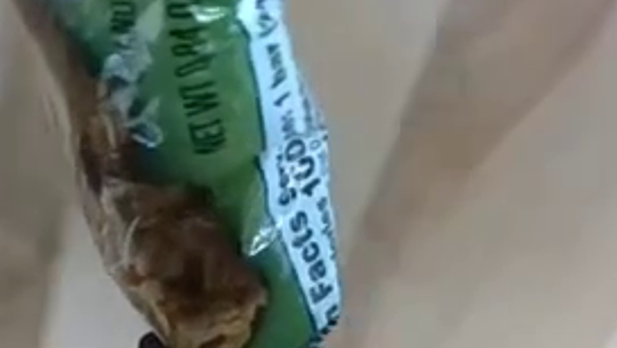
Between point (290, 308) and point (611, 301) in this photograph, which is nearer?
point (290, 308)

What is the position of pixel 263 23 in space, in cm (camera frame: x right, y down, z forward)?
(-0.5, -1.6, 8.1)

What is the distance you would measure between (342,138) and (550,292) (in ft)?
0.13

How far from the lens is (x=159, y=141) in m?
0.08

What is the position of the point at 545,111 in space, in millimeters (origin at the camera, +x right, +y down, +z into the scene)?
(31, -8, 107)

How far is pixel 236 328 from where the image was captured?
8.4 cm

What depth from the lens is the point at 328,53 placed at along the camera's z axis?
0.10 metres

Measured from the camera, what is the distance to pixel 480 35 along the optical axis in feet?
0.34

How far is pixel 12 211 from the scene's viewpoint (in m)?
0.11

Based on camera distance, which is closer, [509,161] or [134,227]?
[134,227]

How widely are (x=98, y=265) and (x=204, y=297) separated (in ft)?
0.13

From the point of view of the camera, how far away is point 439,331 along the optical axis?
0.391 ft

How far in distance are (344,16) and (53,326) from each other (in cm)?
6.8

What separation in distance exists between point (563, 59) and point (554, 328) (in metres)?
0.04

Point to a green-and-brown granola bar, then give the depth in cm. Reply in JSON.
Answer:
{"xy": [184, 141], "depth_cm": 8.0}

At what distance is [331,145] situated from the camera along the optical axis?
0.11m

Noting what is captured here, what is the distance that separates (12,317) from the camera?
118 mm
